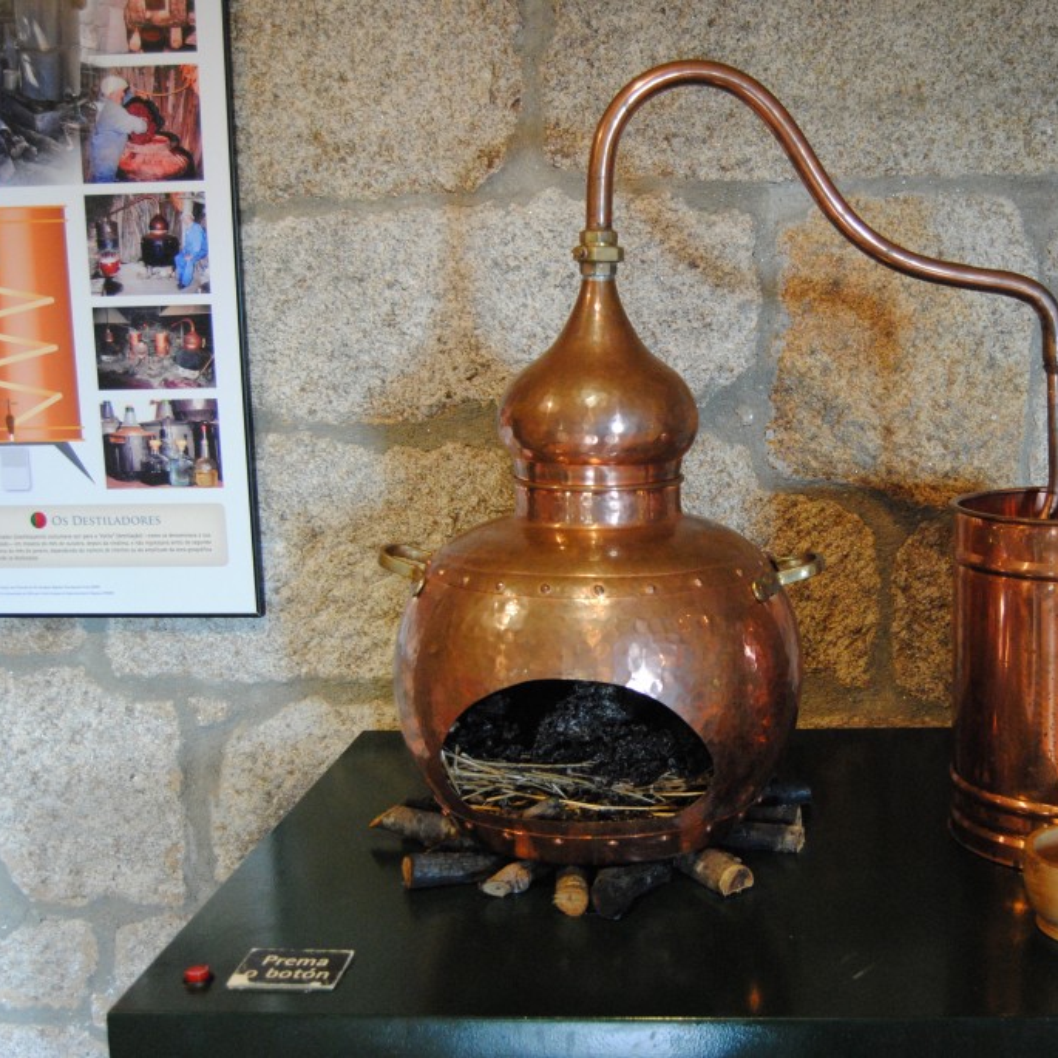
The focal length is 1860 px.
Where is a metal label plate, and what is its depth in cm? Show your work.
Position in the image: (291, 970)
Edge pixels: (230, 975), (351, 964)
Apparent size = √((351 − 230)² + (975 − 964)²) = 121 px
Real size ≈ 10.2 cm
Depth = focal length × real size ÷ apparent size = 1860 × 10.2 ÷ 121 = 156.8 cm
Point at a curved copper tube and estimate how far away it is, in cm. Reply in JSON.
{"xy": [836, 217], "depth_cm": 181.7}
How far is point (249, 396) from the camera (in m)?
2.152
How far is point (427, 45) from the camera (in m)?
2.098
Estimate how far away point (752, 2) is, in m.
2.080
